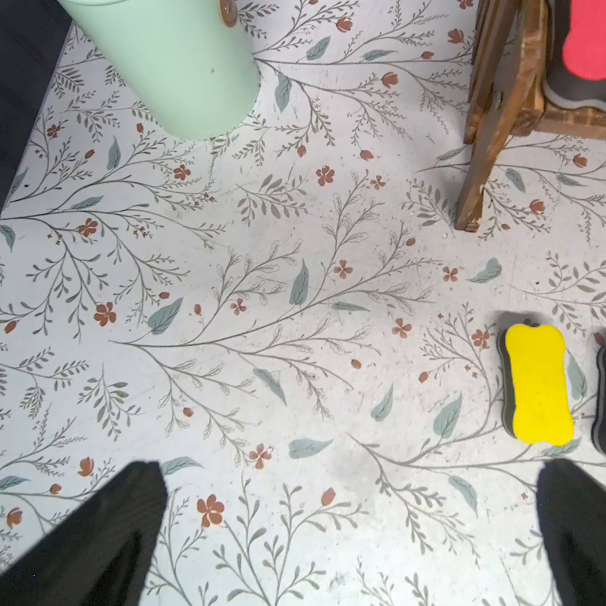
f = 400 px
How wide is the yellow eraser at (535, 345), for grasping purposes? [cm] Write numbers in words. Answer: Three centimetres.
